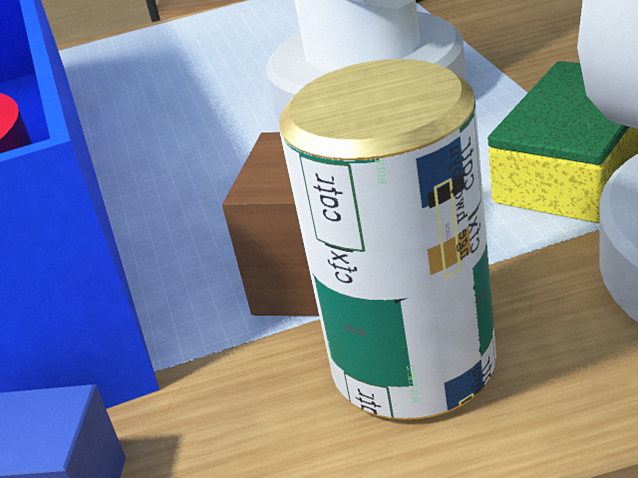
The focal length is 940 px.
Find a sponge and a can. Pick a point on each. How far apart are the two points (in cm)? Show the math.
Sponge: at (557, 148), depth ≈ 42.9 cm
Can: at (395, 233), depth ≈ 30.5 cm
Difference in the image plane ≈ 9.3 cm
Depth difference = 42.9 - 30.5 = 12.4 cm
Straight-line distance = sqrt(difference in the image plane^2 + depth difference^2) = sqrt(9.3^2 + 12.4^2) = 15.5 cm
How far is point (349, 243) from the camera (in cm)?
31.2
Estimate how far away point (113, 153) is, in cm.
58.4
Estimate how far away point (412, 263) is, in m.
0.312
